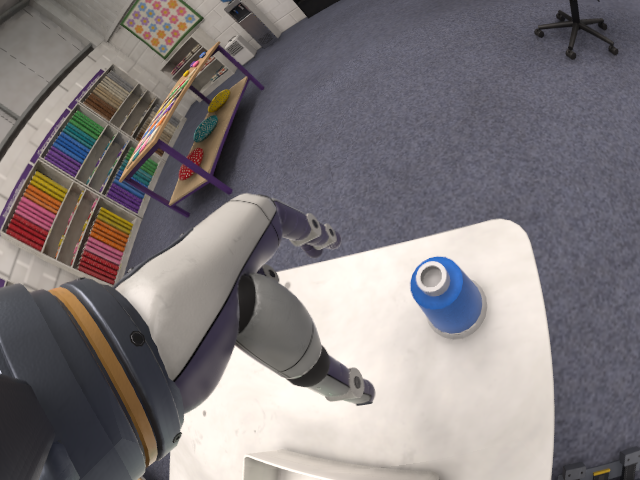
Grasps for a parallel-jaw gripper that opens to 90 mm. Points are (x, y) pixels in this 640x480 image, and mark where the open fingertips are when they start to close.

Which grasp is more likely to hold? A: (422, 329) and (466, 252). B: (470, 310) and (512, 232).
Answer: A

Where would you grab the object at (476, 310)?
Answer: [[413, 317], [473, 266]]

